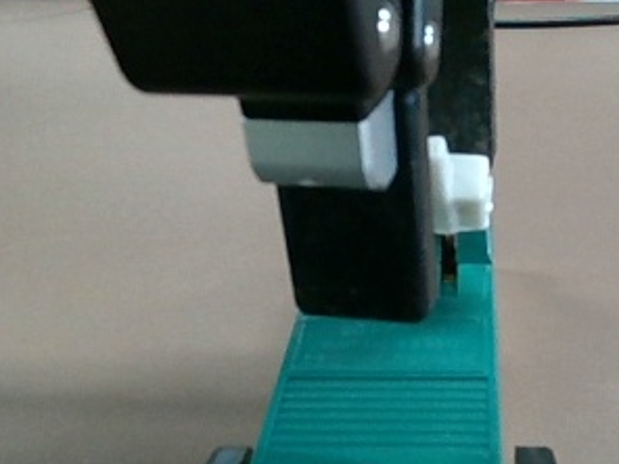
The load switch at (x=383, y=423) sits fourteen centimetres from the camera.
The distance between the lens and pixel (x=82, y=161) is thirty-five centimetres.
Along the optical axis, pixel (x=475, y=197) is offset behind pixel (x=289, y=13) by seven centimetres.
